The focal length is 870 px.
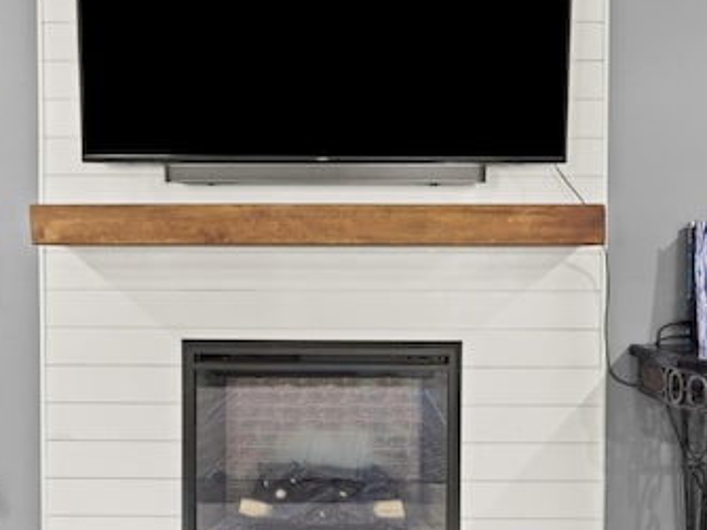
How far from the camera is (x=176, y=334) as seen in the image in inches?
104

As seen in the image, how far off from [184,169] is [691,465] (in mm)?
1728

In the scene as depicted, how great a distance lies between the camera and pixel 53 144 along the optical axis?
262 centimetres

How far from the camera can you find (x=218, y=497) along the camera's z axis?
8.77 ft

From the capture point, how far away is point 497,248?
8.63 ft

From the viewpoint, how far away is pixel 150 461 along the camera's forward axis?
264 cm

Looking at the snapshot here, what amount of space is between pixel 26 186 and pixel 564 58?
164cm

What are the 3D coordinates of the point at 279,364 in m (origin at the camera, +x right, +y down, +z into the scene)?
(-0.22, 0.30, 2.65)

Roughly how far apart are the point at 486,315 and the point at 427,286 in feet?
0.65

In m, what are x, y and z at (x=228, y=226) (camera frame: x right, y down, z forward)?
(-0.35, -0.11, 2.41)

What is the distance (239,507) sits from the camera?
8.79 feet

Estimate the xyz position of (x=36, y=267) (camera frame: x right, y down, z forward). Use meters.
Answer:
(-0.96, 0.01, 2.64)

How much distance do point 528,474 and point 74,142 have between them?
5.55 ft

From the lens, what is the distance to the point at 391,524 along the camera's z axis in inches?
105

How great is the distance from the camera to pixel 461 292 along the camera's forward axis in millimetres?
2638

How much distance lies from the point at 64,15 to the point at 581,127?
1581 millimetres

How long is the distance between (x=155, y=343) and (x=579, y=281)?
4.25ft

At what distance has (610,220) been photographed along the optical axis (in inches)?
104
